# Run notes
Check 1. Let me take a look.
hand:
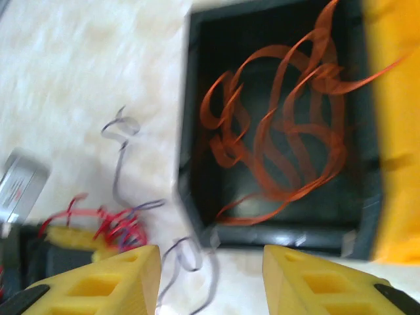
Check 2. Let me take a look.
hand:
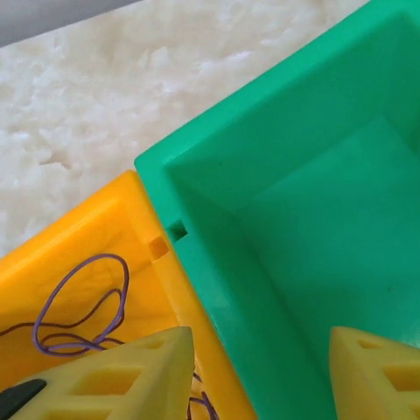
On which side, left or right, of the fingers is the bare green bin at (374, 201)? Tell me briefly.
Right, judging by the image.

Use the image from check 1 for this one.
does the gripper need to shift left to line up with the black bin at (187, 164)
Yes

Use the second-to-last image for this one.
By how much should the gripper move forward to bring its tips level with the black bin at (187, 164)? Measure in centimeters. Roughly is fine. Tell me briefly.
That'd be 8 cm.

